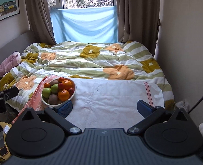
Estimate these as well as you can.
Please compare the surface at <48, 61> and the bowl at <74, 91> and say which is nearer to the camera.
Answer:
The bowl at <74, 91>.
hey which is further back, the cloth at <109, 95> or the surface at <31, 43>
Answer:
The surface at <31, 43>.
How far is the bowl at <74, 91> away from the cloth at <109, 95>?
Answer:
Approx. 175 millimeters.
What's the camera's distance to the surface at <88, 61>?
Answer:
Approx. 1076 millimeters.
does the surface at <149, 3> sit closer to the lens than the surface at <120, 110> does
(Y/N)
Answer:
N.
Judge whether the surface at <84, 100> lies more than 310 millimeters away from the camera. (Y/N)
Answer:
Y.
